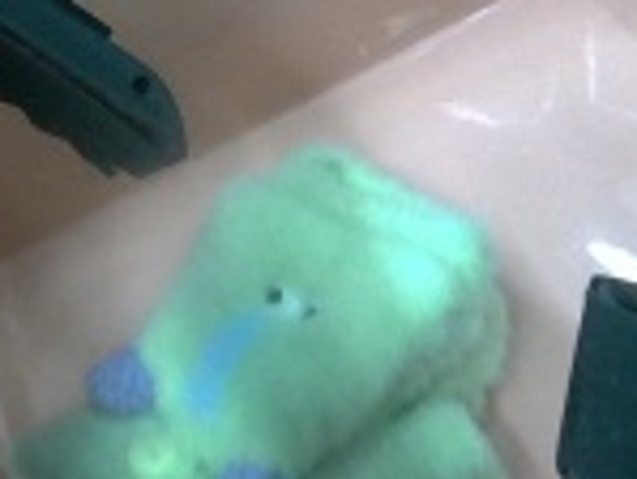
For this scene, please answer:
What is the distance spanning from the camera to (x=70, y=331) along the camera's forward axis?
267mm

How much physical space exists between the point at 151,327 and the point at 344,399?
5.1 cm

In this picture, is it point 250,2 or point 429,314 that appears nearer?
point 429,314

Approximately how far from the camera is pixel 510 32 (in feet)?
0.97

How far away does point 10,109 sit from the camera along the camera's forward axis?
0.25 meters

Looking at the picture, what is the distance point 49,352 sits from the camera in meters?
0.26

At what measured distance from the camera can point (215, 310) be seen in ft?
0.69

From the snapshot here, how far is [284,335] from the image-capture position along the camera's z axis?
200 millimetres

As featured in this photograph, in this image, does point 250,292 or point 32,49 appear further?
point 250,292

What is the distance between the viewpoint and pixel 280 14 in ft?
0.89

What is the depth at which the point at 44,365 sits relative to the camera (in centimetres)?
26.1

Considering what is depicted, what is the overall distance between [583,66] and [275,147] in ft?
0.30

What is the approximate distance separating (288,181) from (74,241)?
9.5 cm

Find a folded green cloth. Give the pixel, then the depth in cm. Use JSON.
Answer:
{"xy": [275, 399], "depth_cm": 19.4}

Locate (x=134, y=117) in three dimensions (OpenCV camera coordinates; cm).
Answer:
(-2.8, -1.8, 13.8)

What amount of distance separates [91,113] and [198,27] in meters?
0.13

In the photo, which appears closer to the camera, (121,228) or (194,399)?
(194,399)

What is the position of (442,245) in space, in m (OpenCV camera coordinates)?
(0.025, 0.002, 0.200)
